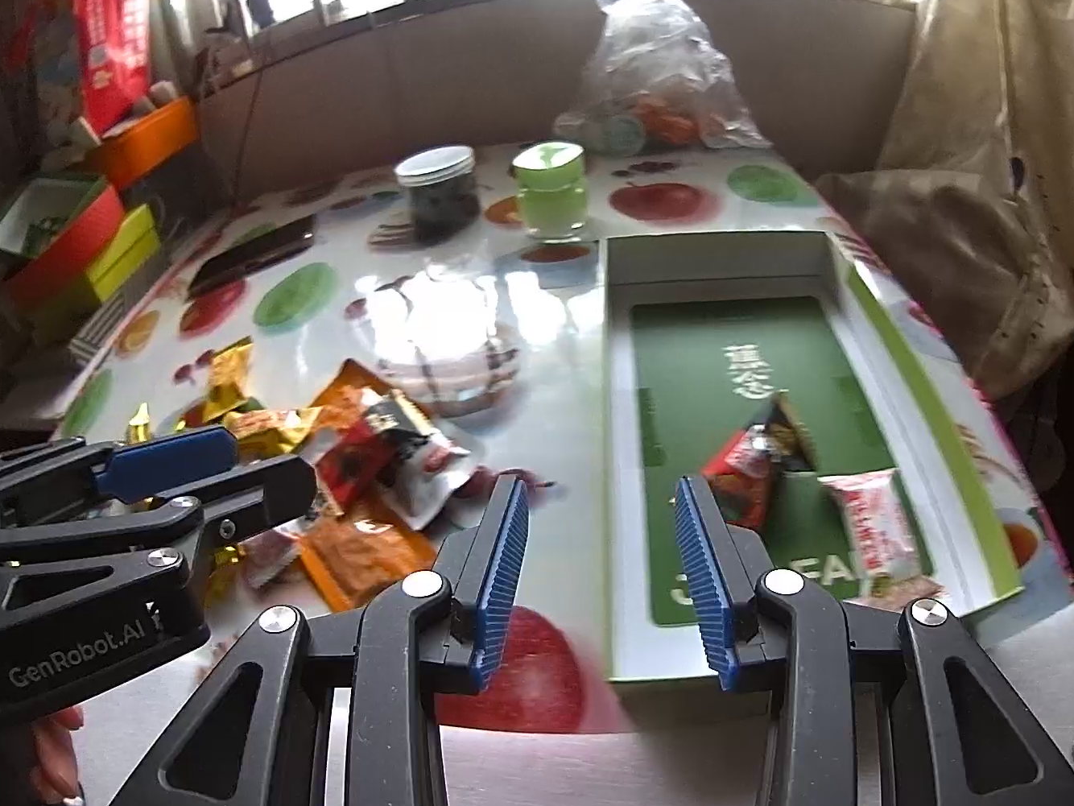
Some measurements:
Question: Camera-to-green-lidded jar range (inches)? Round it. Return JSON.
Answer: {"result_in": 14}

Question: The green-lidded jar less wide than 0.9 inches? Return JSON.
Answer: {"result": false}

